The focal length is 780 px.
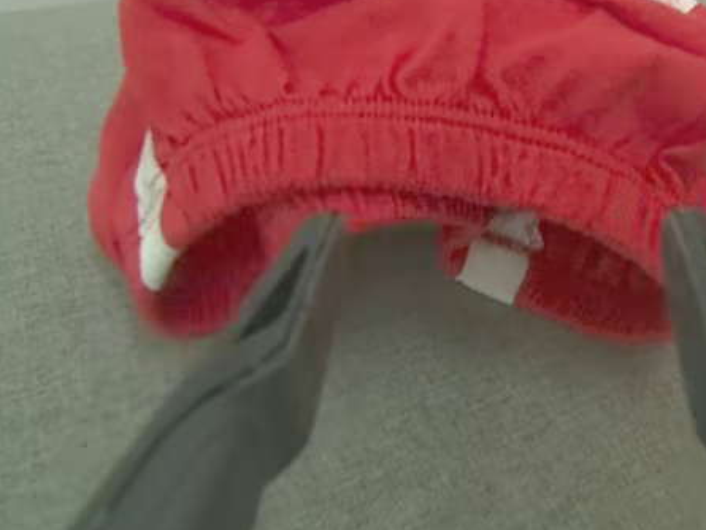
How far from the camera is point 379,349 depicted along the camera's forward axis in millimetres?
198

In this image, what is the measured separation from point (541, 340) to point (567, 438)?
0.029 metres

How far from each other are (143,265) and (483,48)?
8.6cm

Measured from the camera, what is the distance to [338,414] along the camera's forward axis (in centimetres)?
18.4

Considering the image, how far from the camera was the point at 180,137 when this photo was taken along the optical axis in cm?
16.1

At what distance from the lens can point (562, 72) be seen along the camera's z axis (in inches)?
5.81

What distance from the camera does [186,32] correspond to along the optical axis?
6.60 inches

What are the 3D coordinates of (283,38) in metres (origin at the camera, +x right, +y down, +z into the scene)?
(-0.015, -0.049, 0.170)

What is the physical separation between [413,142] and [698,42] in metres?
0.071

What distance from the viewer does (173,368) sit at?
0.636ft

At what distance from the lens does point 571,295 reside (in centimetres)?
20.3

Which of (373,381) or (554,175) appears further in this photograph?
(373,381)

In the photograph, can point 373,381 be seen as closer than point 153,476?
No

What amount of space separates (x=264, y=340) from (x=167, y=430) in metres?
0.015

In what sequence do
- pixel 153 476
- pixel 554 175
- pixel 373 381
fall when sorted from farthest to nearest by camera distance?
pixel 373 381, pixel 554 175, pixel 153 476

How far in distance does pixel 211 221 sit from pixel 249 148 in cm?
1.7

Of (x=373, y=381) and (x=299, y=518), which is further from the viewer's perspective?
(x=373, y=381)

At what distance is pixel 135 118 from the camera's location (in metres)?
0.199

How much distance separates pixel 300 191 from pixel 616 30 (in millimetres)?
73

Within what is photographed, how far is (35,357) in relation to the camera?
0.647 ft

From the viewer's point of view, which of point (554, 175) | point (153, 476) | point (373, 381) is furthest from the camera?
point (373, 381)

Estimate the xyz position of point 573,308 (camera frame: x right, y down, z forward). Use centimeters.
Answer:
(5.9, 1.2, 20.1)

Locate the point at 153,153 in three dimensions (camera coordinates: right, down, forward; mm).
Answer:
(-41, -24, 170)
